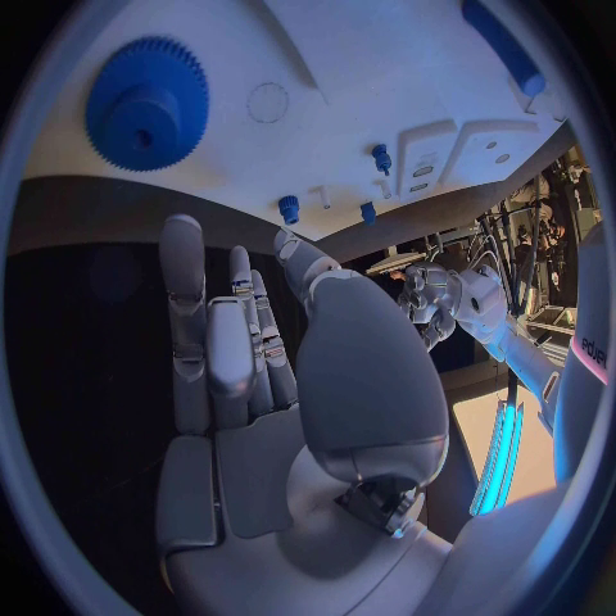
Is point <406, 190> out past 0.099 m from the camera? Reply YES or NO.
YES

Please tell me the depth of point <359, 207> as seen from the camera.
0.231 m

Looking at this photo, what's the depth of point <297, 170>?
0.132 m

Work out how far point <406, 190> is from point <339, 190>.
0.092 m

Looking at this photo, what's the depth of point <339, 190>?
0.178 m

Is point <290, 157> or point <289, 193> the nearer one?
point <290, 157>

